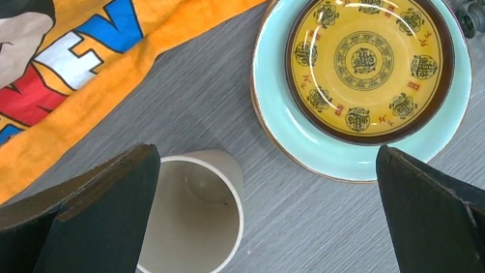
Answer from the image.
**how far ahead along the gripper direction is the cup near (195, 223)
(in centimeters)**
Approximately 5.4 centimeters.

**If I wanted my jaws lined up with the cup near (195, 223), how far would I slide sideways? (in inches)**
2.6 inches left.

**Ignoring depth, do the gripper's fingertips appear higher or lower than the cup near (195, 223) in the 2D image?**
Higher.

